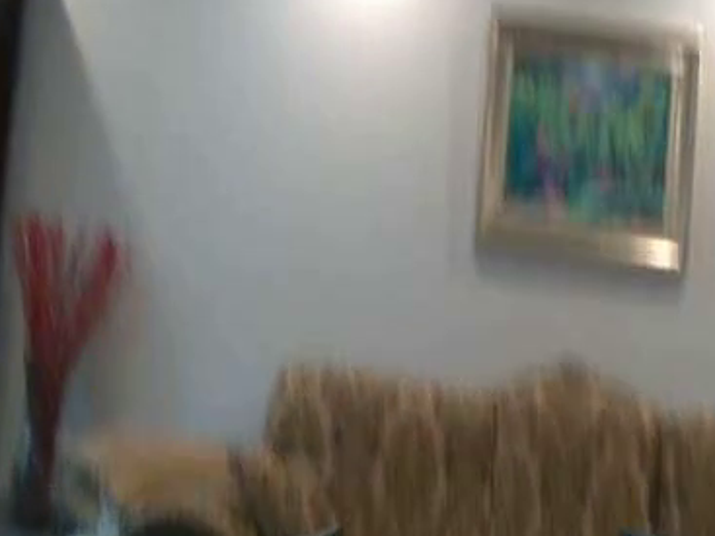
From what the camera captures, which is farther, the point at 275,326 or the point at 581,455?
the point at 275,326

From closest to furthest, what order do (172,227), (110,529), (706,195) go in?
(110,529) → (706,195) → (172,227)

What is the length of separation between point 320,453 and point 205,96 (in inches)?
46.18

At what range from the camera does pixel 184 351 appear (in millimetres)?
2424

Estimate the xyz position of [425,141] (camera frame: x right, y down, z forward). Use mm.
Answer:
(262, -352, 2377)

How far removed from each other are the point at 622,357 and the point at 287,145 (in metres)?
1.37

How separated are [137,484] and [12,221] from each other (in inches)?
46.88

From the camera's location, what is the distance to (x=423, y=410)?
6.498 ft

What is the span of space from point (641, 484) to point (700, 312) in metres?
0.61

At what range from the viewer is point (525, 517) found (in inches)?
72.23

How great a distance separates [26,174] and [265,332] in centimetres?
104.2

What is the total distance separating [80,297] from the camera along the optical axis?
95.14 inches

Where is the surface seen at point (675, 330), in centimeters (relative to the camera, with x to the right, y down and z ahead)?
(114.5, 16.3, 213.1)

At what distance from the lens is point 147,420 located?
241.1 centimetres

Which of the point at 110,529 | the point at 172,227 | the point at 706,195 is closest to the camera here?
the point at 110,529

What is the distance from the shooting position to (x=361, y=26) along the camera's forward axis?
247.8cm

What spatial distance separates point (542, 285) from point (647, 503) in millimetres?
696

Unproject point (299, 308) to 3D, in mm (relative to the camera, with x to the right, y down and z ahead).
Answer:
(-203, 115, 2374)

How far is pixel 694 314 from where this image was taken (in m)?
2.12

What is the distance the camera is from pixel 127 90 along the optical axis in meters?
2.61

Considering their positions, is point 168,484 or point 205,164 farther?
point 205,164

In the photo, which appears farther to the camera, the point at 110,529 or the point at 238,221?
the point at 238,221

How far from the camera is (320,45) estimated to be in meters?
2.50
